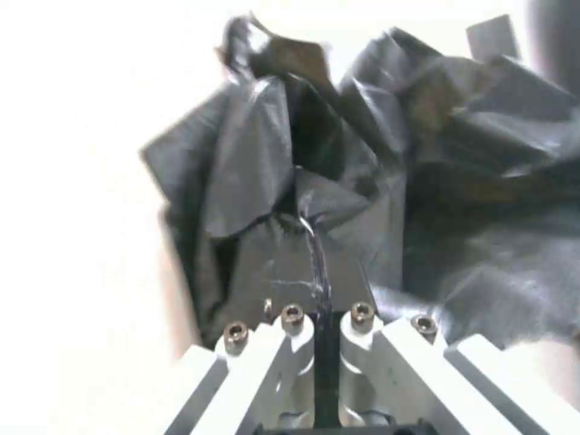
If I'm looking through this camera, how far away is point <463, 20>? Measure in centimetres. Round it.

44 cm

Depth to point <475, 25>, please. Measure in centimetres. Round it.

46 cm

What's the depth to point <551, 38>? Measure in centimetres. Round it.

55 cm

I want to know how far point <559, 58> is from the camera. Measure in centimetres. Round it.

55 cm

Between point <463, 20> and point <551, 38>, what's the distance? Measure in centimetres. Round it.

26 cm

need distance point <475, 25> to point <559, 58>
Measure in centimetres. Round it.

23 cm

